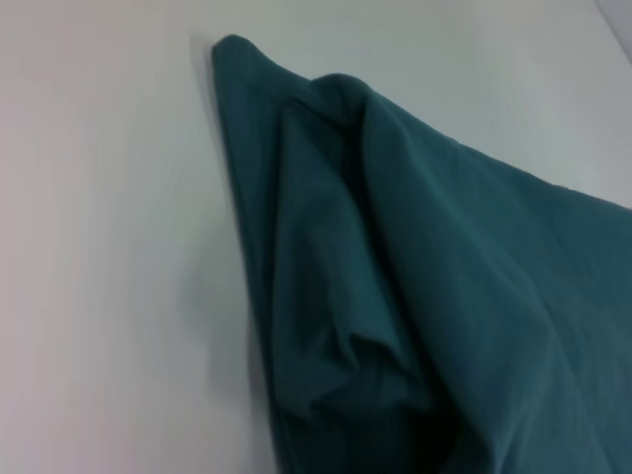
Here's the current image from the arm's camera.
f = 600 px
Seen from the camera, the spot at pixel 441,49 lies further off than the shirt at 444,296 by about 26.7 cm.
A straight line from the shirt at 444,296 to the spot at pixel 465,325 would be 1.3 cm long.
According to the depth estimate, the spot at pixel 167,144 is 24.1 cm from the camera.
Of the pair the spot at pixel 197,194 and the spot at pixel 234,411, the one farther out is the spot at pixel 197,194.
